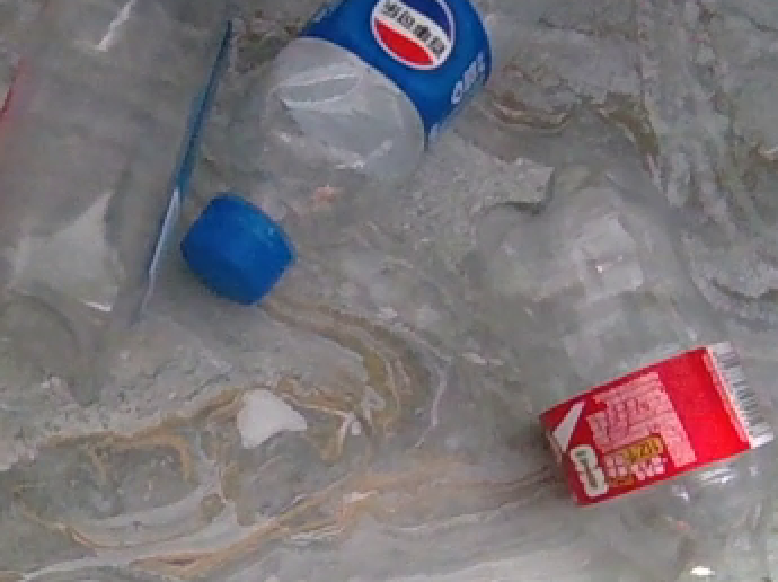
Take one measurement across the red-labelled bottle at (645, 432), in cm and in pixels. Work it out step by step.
Actual size ≈ 5.8 cm
Edges: (564, 472), (749, 383)
Size in the image = √((749 − 564)² + (472 − 383)²) = 205 px
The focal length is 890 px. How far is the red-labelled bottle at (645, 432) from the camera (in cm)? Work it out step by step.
Distance = focal length × actual size ÷ size in the image = 890 × 5.8 ÷ 205 = 25.2 cm
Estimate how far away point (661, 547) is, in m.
0.260
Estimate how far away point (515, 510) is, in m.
0.289
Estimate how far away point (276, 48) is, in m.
0.321
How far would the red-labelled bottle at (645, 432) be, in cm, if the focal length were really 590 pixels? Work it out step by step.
Distance = focal length × actual size ÷ size in the image = 590 × 5.8 ÷ 205 = 16.7 cm
